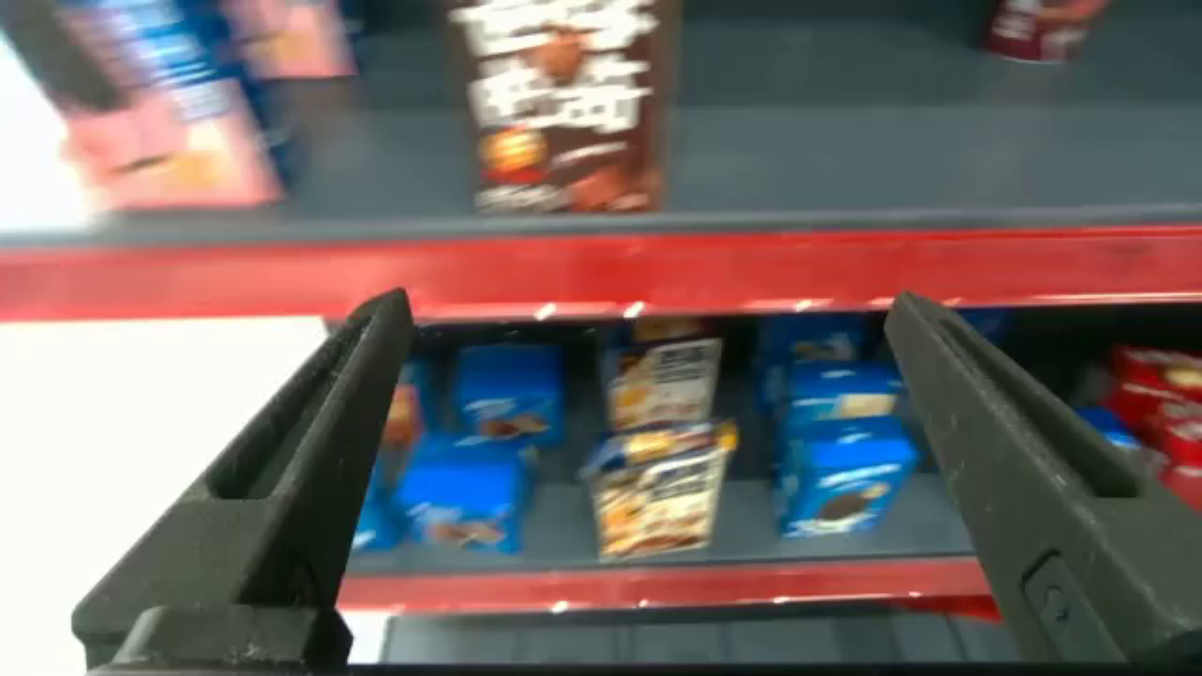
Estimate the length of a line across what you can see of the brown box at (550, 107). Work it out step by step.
Physical size ≈ 9.3 cm
Endpoints: (470, 107), (660, 107)
Size in the image = 660 - 470 = 190 px
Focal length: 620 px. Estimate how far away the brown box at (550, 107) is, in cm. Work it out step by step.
Distance = focal length · physical size / size in the image = 620 · 9.3 / 190 = 30.3 cm
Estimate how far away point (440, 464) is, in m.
0.63
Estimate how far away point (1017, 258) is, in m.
0.31
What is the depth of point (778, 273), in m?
0.32
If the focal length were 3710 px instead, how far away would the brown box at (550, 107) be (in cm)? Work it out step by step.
Distance = focal length · physical size / size in the image = 3710 · 9.3 / 190 = 181.6 cm
